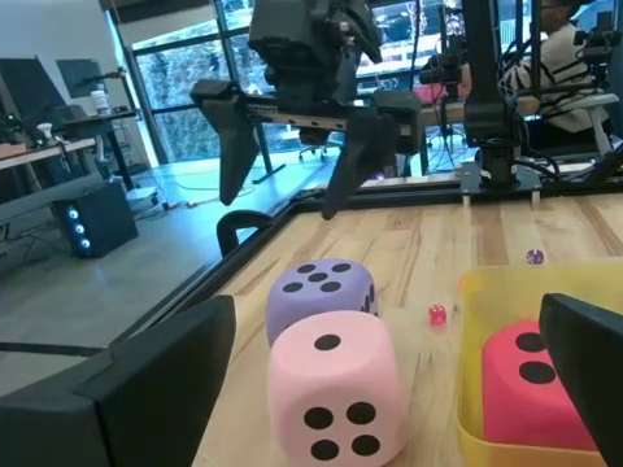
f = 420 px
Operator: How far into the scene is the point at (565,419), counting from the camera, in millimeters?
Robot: The depth is 184 mm.
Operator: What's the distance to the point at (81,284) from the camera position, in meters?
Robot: About 3.088 m.
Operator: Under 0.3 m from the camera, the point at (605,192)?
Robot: Nope.
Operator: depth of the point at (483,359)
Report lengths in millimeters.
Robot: Maybe 234 mm.
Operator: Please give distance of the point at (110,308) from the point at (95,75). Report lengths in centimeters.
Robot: Just about 285.8 cm.
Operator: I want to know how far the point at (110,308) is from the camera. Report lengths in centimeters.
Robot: Looks like 264.1 cm.
